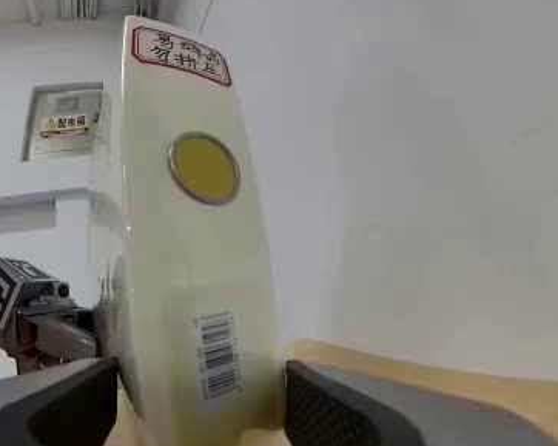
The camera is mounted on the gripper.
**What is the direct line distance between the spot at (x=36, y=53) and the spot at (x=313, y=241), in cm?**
approx 180.1cm

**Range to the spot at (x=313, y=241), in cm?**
Roughly 53.7cm.

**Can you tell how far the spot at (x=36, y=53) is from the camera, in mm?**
718mm or so.

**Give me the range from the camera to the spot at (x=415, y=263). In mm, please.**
Roughly 374mm from the viewpoint.

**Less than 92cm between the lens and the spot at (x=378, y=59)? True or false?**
true

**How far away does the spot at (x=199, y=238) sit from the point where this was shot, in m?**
Estimated at 0.089m.

